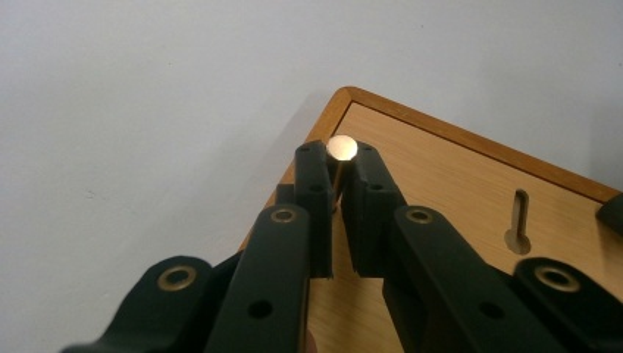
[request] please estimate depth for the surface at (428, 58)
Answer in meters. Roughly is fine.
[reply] 0.20
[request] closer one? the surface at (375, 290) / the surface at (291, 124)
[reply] surface at (375, 290)
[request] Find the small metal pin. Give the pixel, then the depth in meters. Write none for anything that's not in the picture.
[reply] (341, 149), 0.10 m
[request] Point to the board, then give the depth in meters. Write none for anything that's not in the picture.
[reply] (454, 191), 0.13 m
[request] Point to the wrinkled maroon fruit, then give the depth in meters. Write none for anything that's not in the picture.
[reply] none
